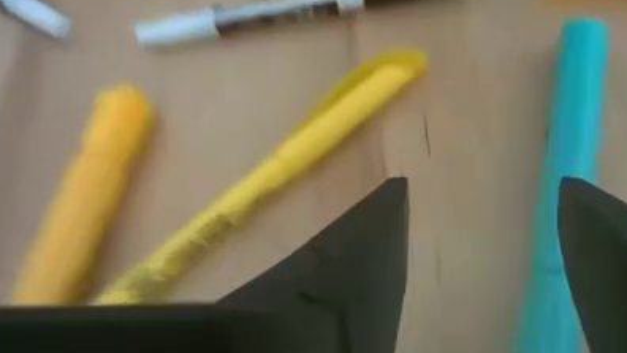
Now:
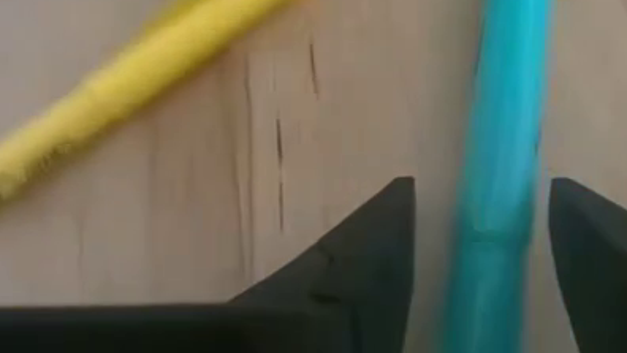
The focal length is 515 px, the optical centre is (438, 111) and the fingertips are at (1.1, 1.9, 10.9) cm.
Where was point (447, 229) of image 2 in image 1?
[524, 262]
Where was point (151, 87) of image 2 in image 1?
[318, 151]
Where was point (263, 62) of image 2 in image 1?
[391, 132]
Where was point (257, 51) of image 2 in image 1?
[387, 124]
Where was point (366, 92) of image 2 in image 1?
[465, 156]
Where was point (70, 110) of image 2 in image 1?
[268, 168]
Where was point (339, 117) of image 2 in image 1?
[446, 174]
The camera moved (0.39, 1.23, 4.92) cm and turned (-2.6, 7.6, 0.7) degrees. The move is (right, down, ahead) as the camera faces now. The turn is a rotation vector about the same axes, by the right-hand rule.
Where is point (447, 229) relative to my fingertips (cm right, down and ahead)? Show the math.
In image 1: (524, 262)
Lens distortion: small, but there's too little parallax to triangulate reliably
Depth by eye ≈ 11.7 cm
Right of the camera = (x - centre x) * depth / focal length = (447 - 438) * 11.7 / 515 = 0.2 cm
Down from the camera = (y - centre y) * depth / focal length = (229 - 111) * 11.7 / 515 = 2.7 cm
From the fingertips = (right, down, depth) - fingertips = (0.2, 2.7, 11.7) - (1.1, 1.9, 10.9) = (-0.9, 0.8, 0.8) cm
Between the fingers? maybe
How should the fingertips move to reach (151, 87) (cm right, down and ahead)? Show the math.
In image 1: (318, 151)
Lens distortion: small
With the camera's turn undone = (318, 151) rotated by (2.6, -7.6, -0.7) degrees = (244, 131)
Parallax in x = 244 - 151 = 93 px
Pixels from centre = 244 - 438 = -194 px
Depth = (focal length * move right - pixels from centre * move ahead) / parallax = (515 * 0.39 - (-194) * 4.92) / 93 = (200.85 - (-954.48)) / 93 = 1155.33 / 93 = 12.4 cm
Right of the camera = (x - centre x) * depth / focal length = (151 - 438) * 12.4 / 515 = -6.9 cm
Down from the camera = (y - centre y) * depth / focal length = (87 - 111) * 12.4 / 515 = -0.6 cm
From the fingertips = (right, down, depth) - fingertips = (-6.9, -0.6, 12.4) - (1.1, 1.9, 10.9) = (-8.0, -2.5, 1.5) cm
Between the fingers? no
